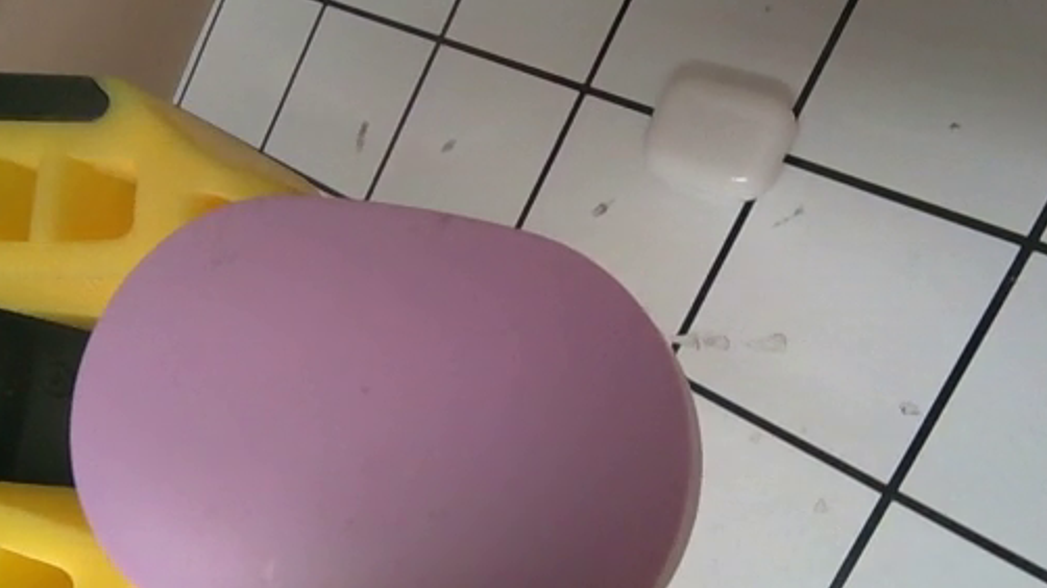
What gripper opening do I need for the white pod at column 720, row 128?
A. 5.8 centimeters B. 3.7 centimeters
A
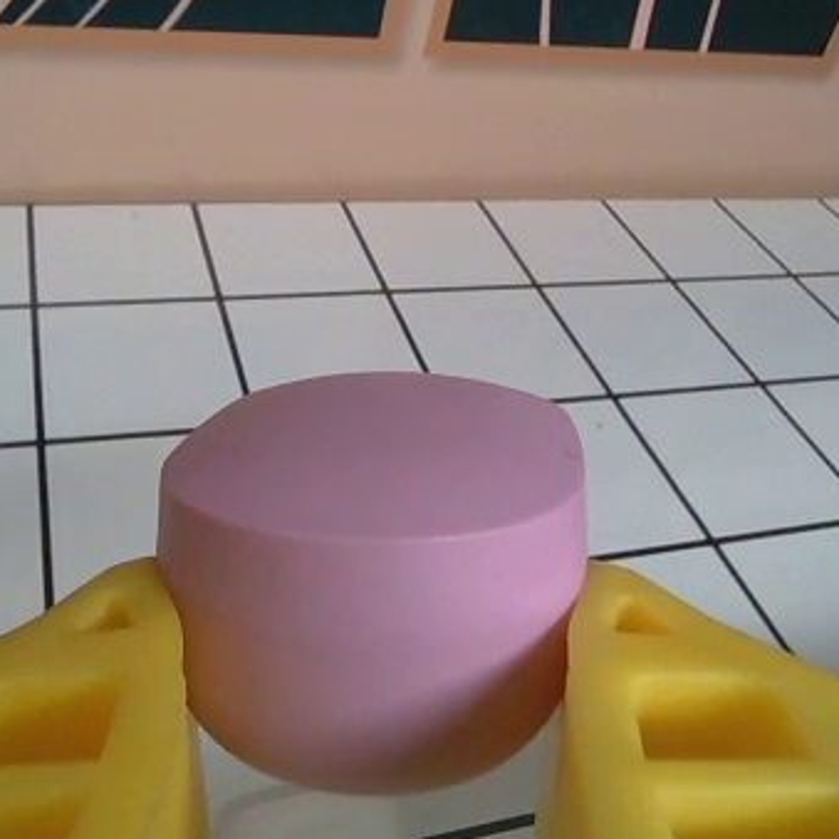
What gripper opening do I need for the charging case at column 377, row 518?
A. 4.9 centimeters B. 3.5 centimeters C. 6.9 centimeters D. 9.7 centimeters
B
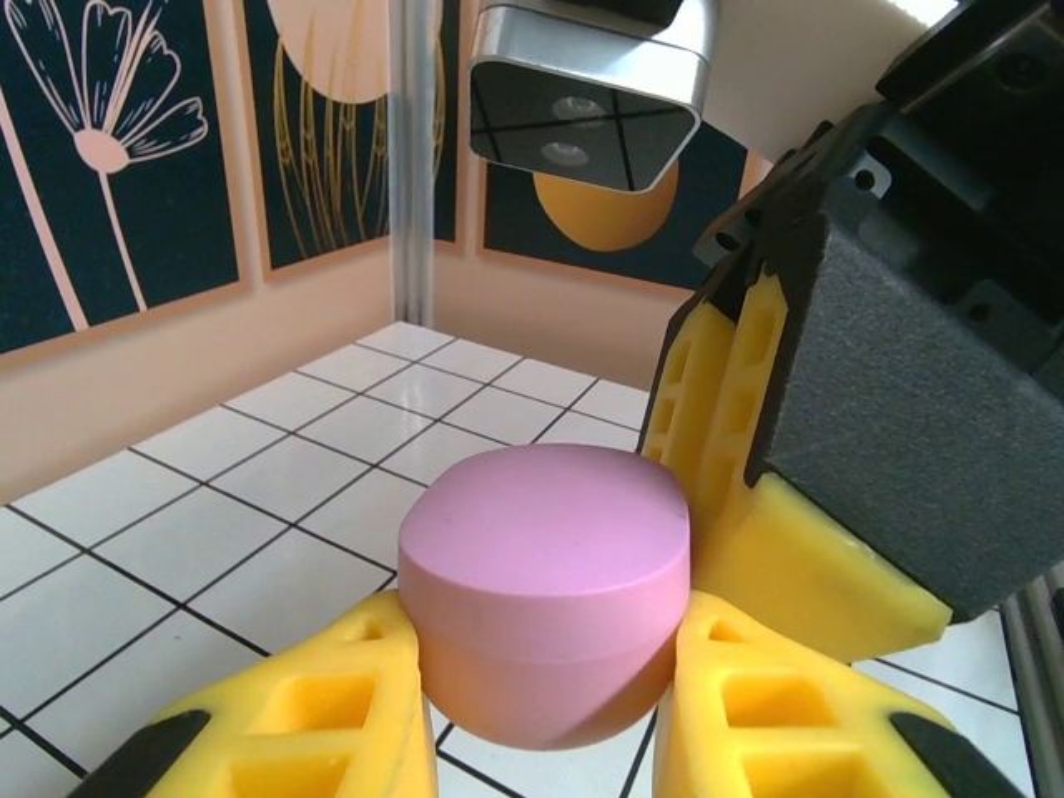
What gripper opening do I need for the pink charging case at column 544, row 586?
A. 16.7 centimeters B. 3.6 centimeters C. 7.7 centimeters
B
